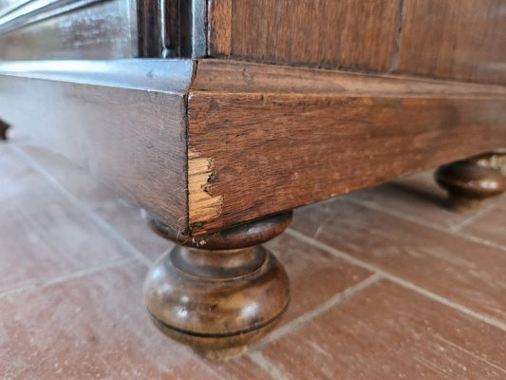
(1) please estimate depth for the turned wooden foot @ (218, 288)
Solution: 16.4 inches
(2) To pick up the turned wooden foot @ (218, 288), how wide is it across?
Solution: 4.3 inches
